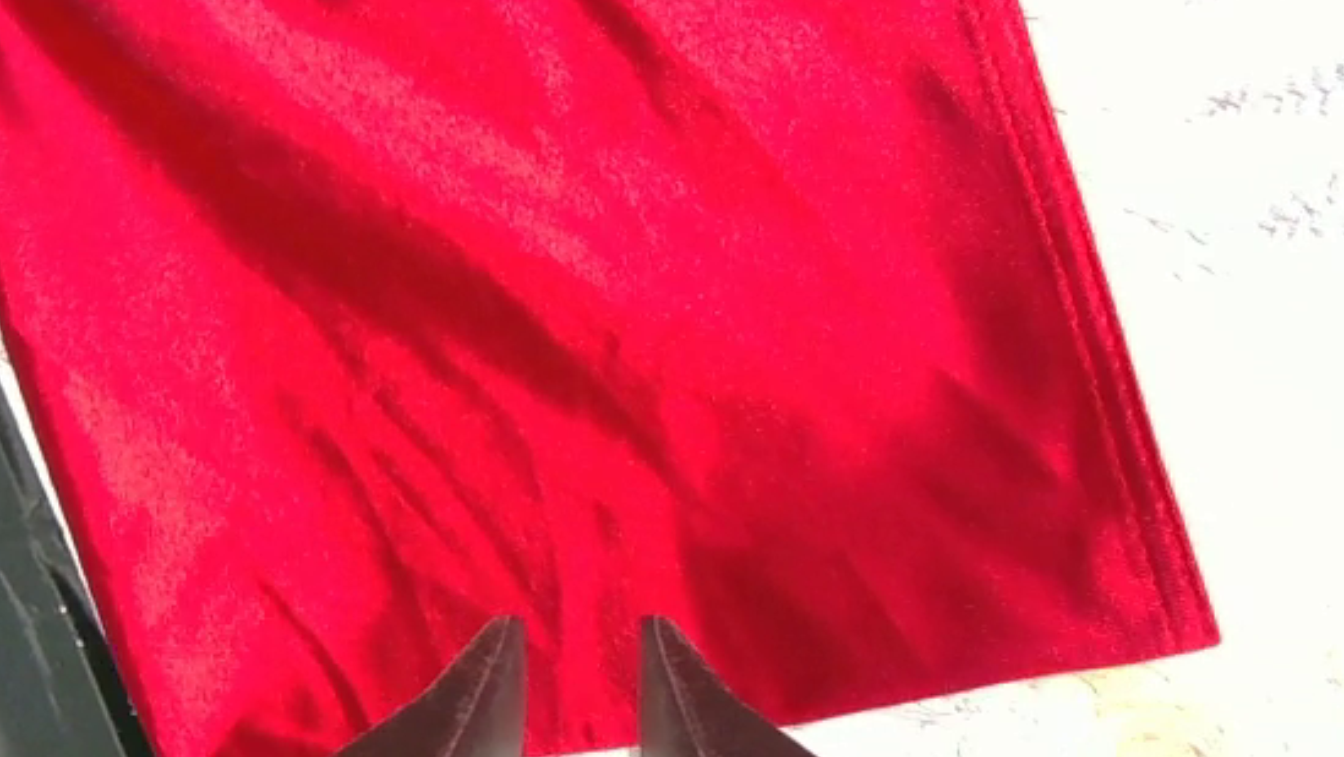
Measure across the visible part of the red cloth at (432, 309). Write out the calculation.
Actual size ≈ 24.1 cm
Endpoints: (17, 364), (1085, 223)
Size in pixels = √((1085 − 17)² + (364 − 223)²) = 1077 px
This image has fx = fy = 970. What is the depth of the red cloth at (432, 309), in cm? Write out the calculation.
Distance from the camera = focal length × actual size ÷ size in pixels = 970 × 24.1 ÷ 1077 = 21.7 cm
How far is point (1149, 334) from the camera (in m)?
0.17
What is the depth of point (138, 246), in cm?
22.8
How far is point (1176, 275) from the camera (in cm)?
16.7
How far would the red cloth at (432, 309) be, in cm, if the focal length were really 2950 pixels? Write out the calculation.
Distance from the camera = focal length × actual size ÷ size in pixels = 2950 × 24.1 ÷ 1077 = 66.0 cm
